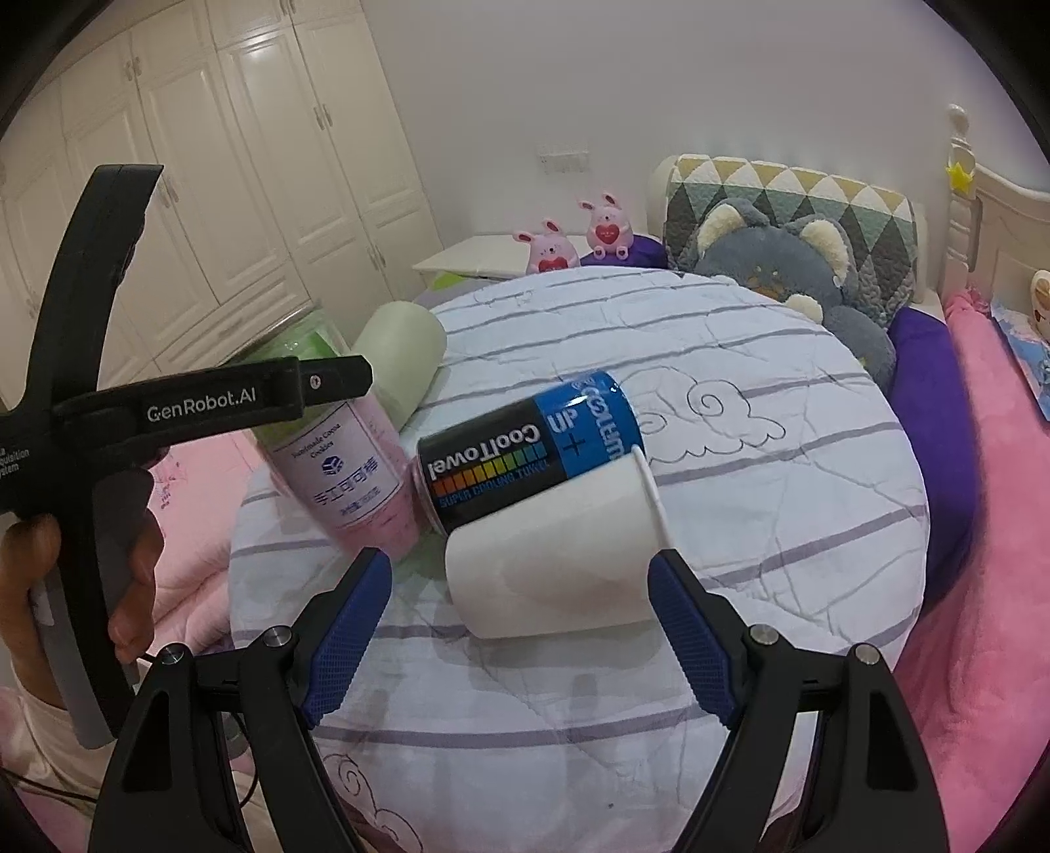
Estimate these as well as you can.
Prompt: Can you tell me which is farther away, the pink blanket located at (x=202, y=481) or the white paper cup located at (x=559, y=561)?
Response: The pink blanket is farther.

Prompt: What would you say the width of the white paper cup located at (x=559, y=561) is?
Response: Somewhere near 2.3 inches.

